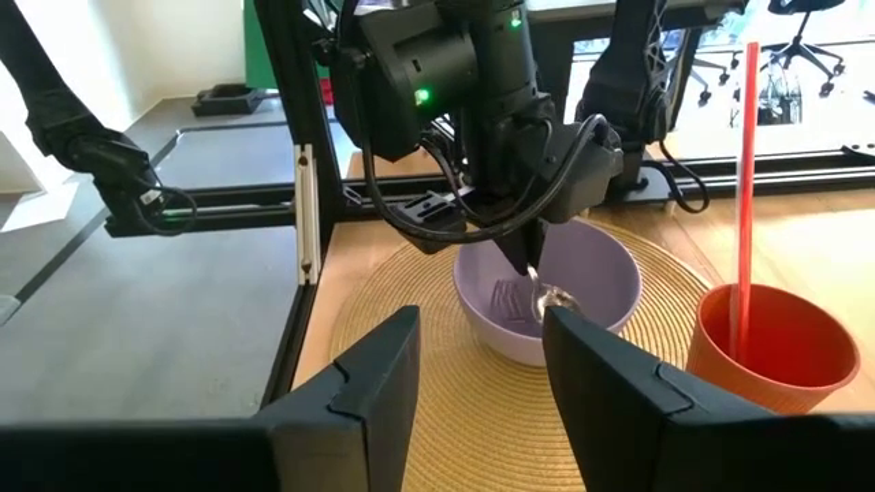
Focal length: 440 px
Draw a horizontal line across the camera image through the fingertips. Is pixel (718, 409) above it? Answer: No.
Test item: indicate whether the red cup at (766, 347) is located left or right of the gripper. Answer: I'd say right.
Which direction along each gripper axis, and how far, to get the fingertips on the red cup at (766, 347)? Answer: In the gripper's own frame, the offset from the fingertips to the red cup at (766, 347) is 0.20 meters right, 0.11 meters down and 0.15 meters forward.
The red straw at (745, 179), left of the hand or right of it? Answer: I'm going with right.
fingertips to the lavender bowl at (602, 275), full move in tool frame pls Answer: Shift 0.12 meters right, 0.10 meters down and 0.26 meters forward.
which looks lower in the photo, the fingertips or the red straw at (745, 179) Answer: The fingertips are lower in the photo.
